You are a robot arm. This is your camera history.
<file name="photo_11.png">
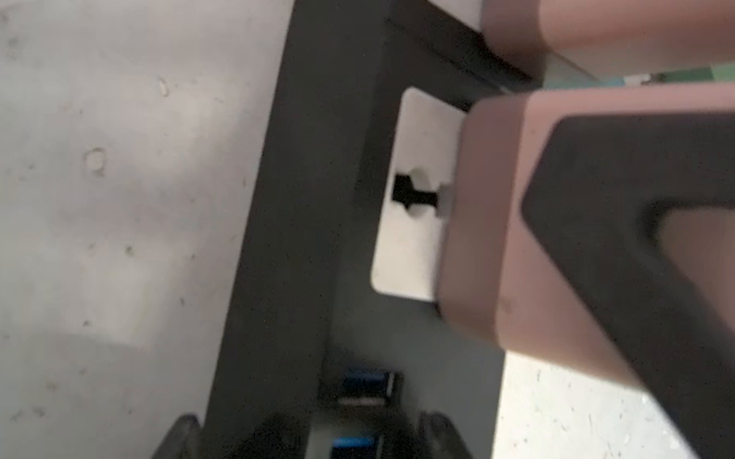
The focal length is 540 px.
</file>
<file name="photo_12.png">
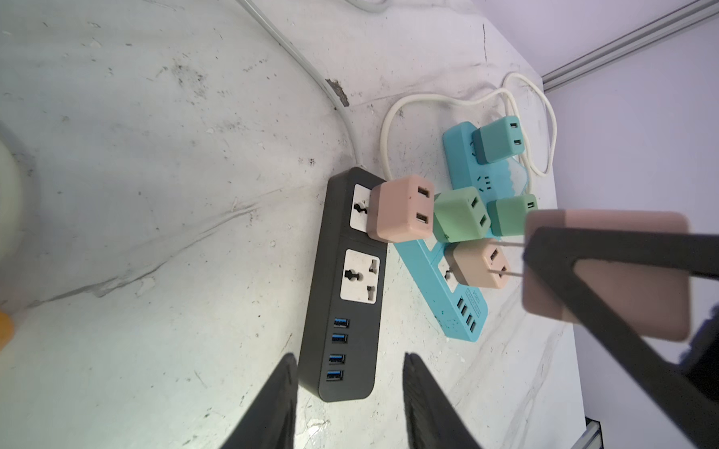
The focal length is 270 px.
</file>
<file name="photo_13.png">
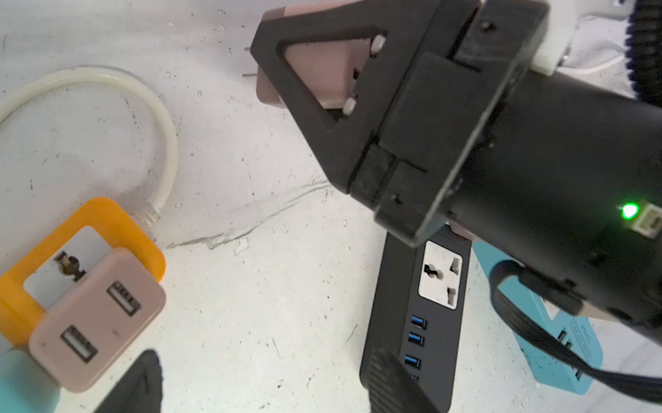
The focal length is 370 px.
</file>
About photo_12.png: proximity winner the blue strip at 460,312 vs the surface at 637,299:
The surface at 637,299.
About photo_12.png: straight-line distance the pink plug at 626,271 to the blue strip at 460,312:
0.198 metres.
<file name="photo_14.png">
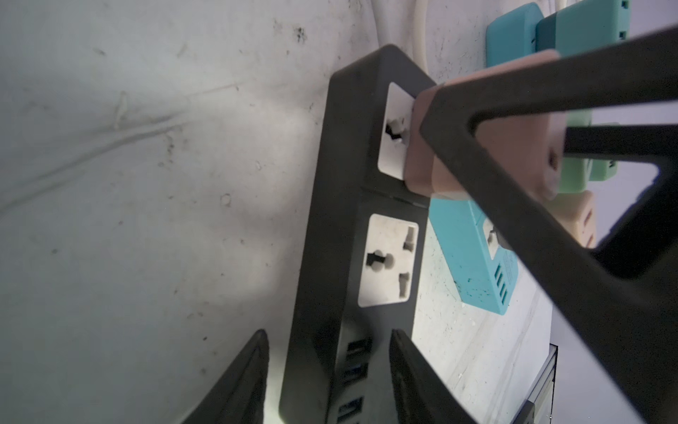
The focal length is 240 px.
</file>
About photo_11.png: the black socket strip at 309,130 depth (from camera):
0.102 metres.
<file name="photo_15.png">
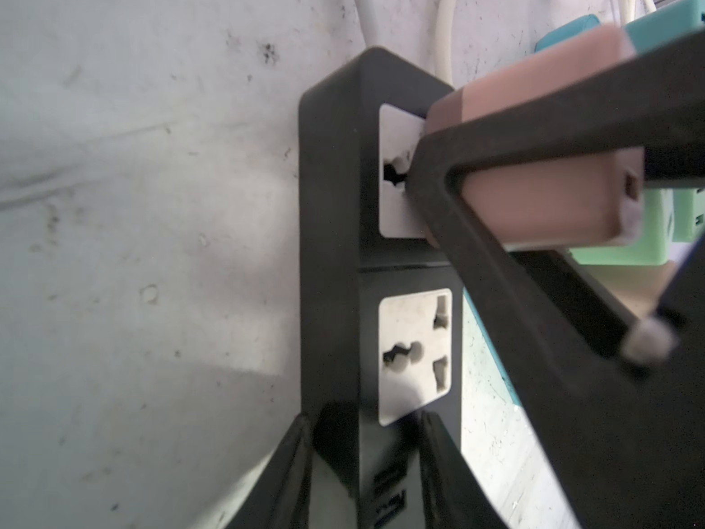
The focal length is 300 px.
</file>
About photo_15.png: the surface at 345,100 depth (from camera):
0.083 metres.
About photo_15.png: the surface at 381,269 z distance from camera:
0.085 metres.
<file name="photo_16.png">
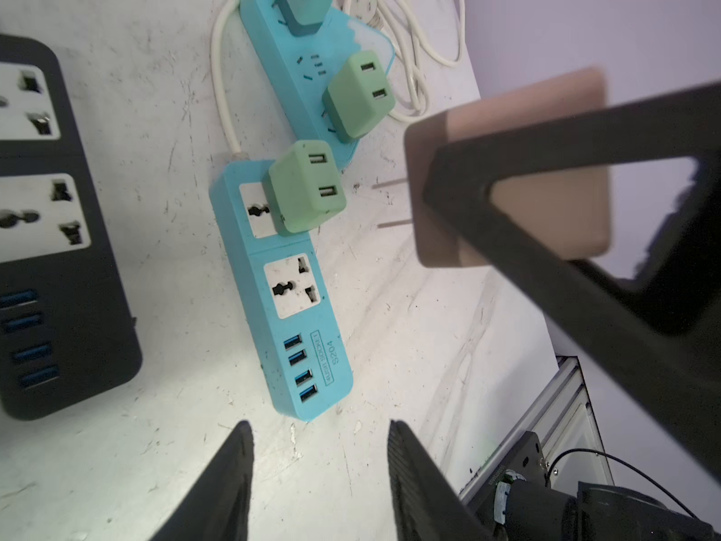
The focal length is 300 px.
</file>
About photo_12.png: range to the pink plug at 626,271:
0.095 metres.
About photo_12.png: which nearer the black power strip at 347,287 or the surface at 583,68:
The black power strip at 347,287.
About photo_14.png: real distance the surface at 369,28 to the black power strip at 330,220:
0.100 metres.
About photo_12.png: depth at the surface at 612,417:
0.572 metres.
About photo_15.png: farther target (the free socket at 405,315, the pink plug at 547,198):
The free socket.
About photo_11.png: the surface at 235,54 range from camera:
0.106 metres.
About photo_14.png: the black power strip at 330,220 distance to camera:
0.099 metres.
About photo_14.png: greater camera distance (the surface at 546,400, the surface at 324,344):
The surface at 546,400.
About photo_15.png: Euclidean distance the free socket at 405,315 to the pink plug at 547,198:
0.048 metres.
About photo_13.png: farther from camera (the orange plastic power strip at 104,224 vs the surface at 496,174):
The orange plastic power strip at 104,224.
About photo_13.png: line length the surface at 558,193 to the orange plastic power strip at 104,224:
0.171 metres.
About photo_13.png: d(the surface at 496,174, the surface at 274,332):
0.164 metres.
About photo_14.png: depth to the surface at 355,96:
0.098 metres.
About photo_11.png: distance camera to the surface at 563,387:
0.198 metres.
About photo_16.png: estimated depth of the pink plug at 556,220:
0.078 metres.
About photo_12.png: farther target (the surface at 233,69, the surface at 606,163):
The surface at 606,163.
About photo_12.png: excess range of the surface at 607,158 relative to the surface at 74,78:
0.455 metres.
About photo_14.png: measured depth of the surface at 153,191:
0.075 metres.
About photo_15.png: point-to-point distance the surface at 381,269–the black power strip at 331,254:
0.015 metres.
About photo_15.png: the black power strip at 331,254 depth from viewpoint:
0.089 metres.
